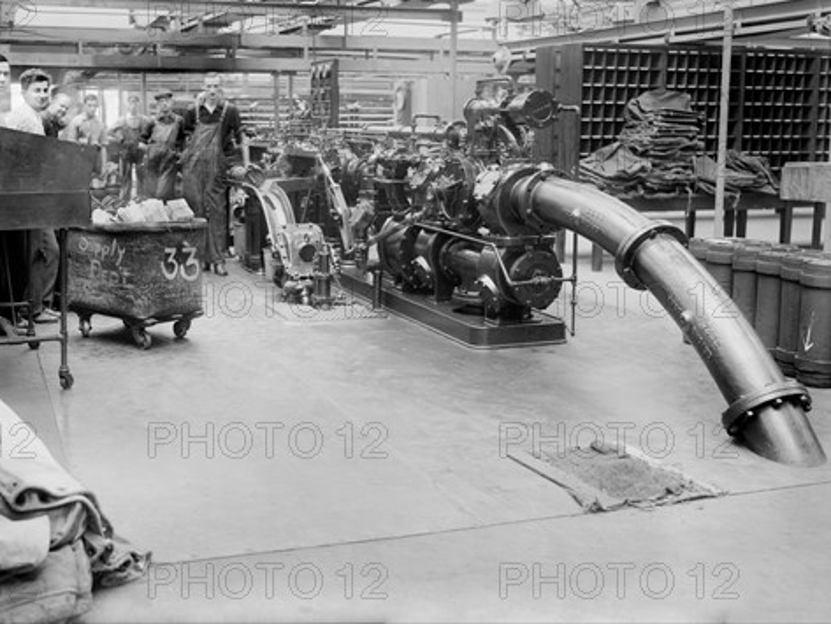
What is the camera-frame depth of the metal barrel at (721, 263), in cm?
658.2
